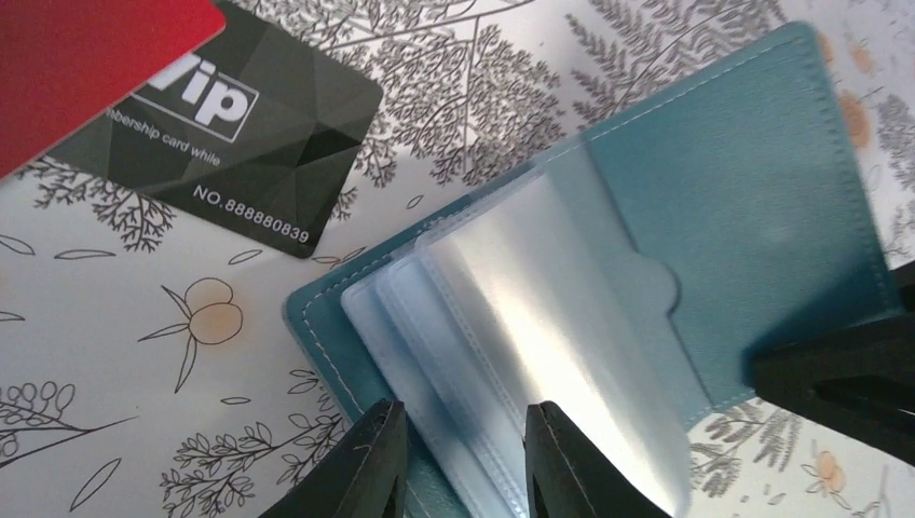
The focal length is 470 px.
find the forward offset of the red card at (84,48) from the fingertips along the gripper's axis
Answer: 0.039 meters.
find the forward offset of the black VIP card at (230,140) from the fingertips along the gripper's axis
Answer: 0.040 meters.
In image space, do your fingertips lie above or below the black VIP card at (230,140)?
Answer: The fingertips appear below the black VIP card at (230,140) in the shot.
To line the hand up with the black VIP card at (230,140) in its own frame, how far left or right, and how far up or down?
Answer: Shift 0.057 meters left and 0.050 meters up.
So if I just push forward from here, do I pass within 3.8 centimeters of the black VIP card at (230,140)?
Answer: Nope.
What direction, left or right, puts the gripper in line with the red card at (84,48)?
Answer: I'd say left.
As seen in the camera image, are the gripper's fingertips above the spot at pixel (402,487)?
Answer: Yep.
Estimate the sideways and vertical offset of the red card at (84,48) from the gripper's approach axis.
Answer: You'd move 0.085 meters left and 0.070 meters up.
